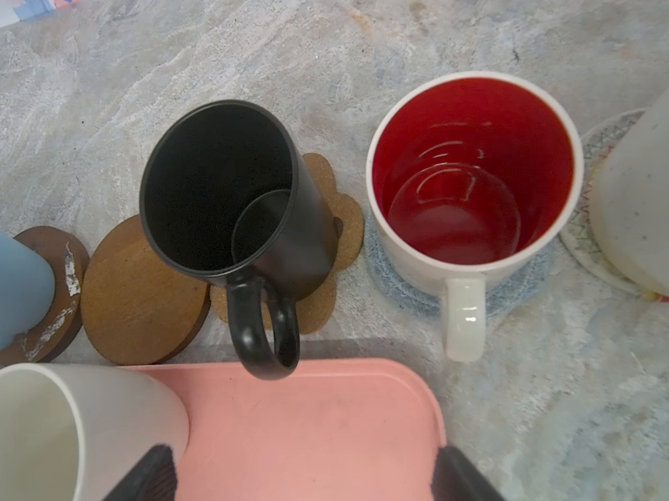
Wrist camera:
Does the flaking wooden round at (67, 289) fall at a range of less than 500 millimeters from the camera?
=> yes
distance the flaking wooden round at (67, 289) and the black mug at (224, 189)
=> 160 millimeters
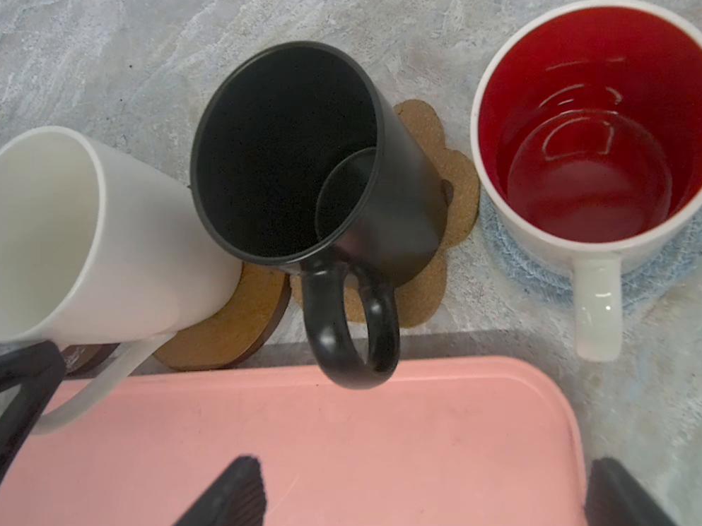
Does the red-inside mug at (597, 134) fall at a range of less than 500 millimeters from the camera?
=> yes
distance the brown wooden round coaster at (229, 325) and the black mug at (296, 157)
=> 101 millimeters
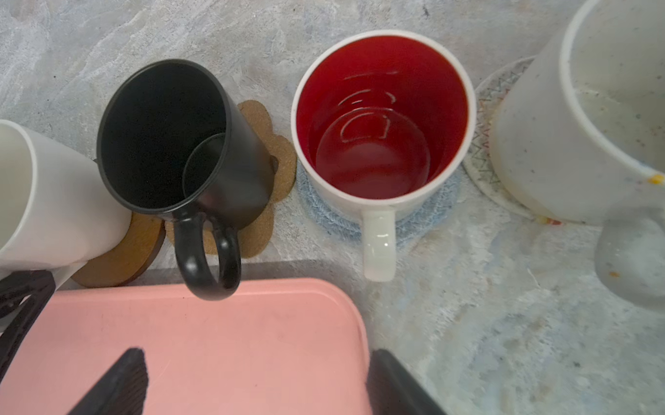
Does the brown wooden coaster at (126, 252) fall at a range of less than 100 millimeters from the camera?
=> no
distance the brown wooden coaster at (126, 252) and the cream mug at (15, 191)
=> 88 millimeters
